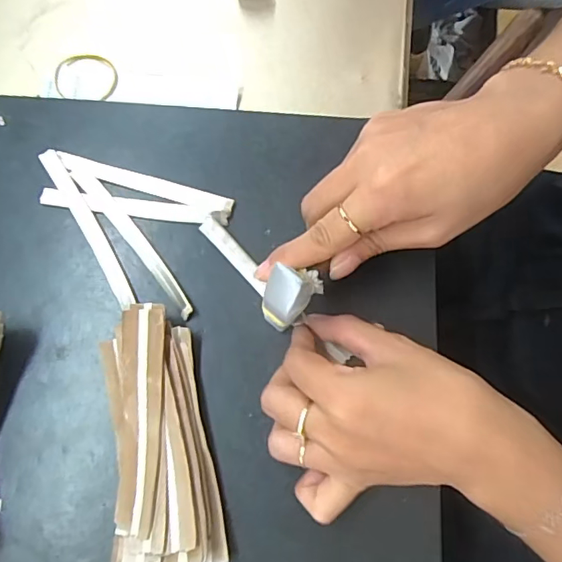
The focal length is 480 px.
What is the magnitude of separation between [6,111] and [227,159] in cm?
15.5

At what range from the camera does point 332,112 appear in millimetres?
366

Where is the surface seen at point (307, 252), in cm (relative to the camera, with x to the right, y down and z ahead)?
(1.4, -1.5, 25.0)

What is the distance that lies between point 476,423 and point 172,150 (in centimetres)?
24.8

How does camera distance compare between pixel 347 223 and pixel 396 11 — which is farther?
pixel 396 11

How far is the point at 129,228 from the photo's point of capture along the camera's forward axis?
0.312 m

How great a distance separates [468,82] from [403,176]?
0.108 m

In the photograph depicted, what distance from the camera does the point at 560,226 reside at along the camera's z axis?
386 millimetres

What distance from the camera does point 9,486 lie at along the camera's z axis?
0.915 feet

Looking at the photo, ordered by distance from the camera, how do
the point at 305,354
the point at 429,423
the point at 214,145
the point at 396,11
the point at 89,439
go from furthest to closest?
1. the point at 396,11
2. the point at 214,145
3. the point at 89,439
4. the point at 305,354
5. the point at 429,423

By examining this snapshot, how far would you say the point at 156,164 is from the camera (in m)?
0.323

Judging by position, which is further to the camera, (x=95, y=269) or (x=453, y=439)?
(x=95, y=269)

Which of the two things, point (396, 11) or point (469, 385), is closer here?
point (469, 385)

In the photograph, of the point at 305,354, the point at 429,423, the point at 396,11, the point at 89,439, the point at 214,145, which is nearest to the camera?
the point at 429,423

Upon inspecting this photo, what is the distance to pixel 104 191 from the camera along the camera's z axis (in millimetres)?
317

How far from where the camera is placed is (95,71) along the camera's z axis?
14.21 inches

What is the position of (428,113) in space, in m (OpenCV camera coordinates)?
(0.075, -0.085, 0.245)

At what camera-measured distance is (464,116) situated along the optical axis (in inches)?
9.36

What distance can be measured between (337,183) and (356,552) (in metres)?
0.205

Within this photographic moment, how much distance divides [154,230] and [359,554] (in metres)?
0.229

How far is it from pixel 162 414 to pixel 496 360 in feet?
0.895

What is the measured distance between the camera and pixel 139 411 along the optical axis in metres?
0.273

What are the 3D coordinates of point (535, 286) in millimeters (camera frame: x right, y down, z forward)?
(196, 4, 372)
